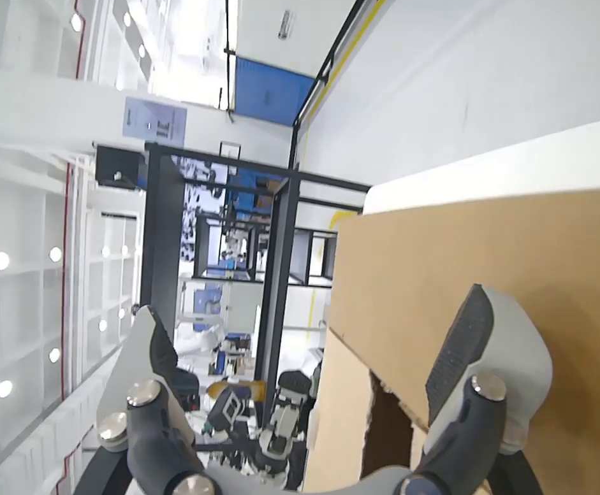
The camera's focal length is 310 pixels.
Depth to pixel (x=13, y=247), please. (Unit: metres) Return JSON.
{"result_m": 3.96}

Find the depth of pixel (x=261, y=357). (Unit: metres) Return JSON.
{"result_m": 1.08}

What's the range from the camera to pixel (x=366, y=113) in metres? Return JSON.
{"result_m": 2.31}

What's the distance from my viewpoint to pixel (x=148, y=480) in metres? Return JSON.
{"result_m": 0.06}

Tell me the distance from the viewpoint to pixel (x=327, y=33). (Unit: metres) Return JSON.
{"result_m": 2.78}

